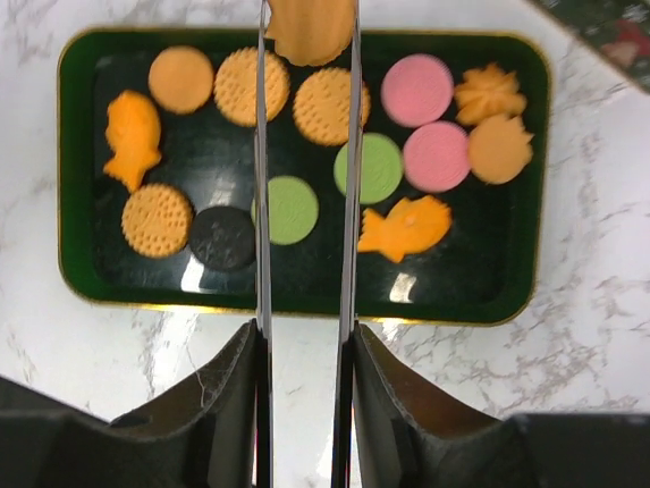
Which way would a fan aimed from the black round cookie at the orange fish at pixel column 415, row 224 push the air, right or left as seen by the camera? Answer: Right.
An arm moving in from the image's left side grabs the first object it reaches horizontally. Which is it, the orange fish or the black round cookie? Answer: The black round cookie.
